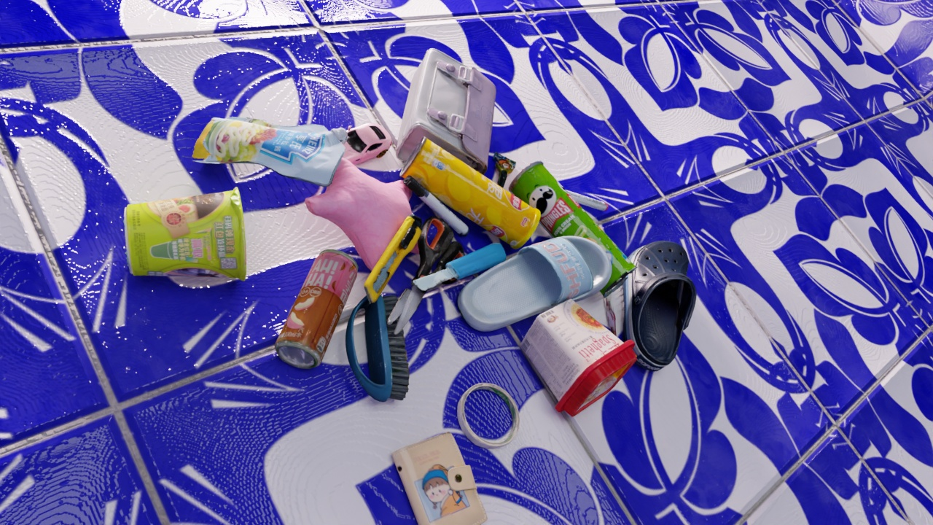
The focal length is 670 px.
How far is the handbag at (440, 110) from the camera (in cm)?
108.2
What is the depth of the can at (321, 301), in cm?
81.7
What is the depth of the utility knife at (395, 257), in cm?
86.4
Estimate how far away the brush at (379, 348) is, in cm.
82.5
